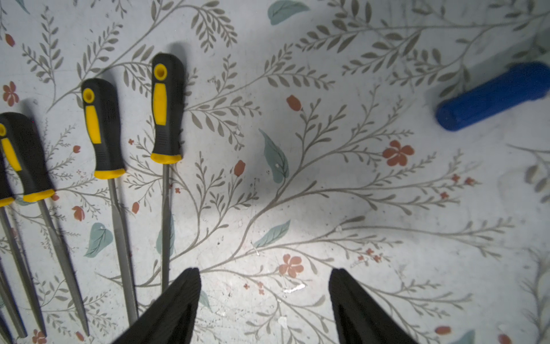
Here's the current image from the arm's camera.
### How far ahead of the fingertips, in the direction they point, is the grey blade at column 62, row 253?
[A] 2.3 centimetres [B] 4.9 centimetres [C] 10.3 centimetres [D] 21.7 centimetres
B

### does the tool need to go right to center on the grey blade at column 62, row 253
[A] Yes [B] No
B

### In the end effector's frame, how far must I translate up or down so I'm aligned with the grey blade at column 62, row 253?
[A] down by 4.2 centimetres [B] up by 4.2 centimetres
A

